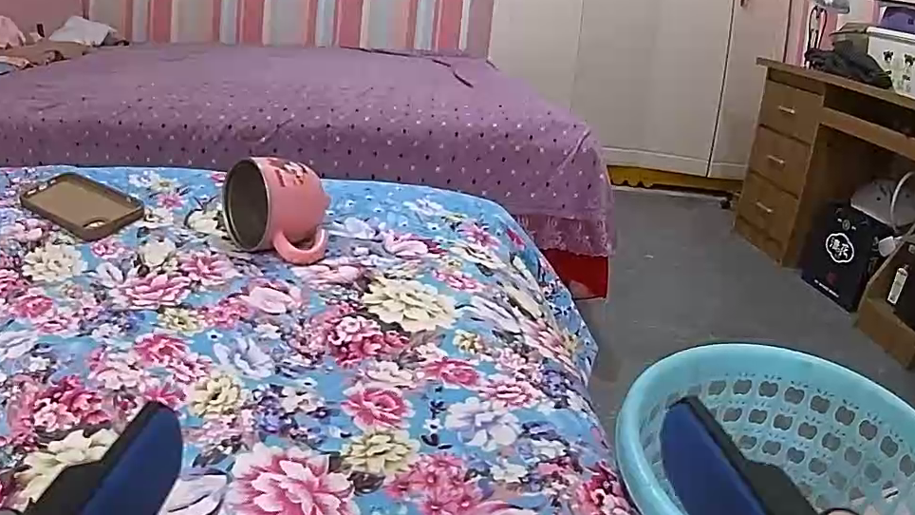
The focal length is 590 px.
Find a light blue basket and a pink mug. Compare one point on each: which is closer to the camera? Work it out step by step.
Light blue basket: pixel (856, 448), depth ≈ 32.2 cm
Pink mug: pixel (271, 200), depth ≈ 44.7 cm
Compare the depths: 32.2 < 44.7
Answer: light blue basket
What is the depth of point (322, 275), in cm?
43.9
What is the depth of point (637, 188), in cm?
266.5
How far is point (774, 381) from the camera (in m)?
0.367
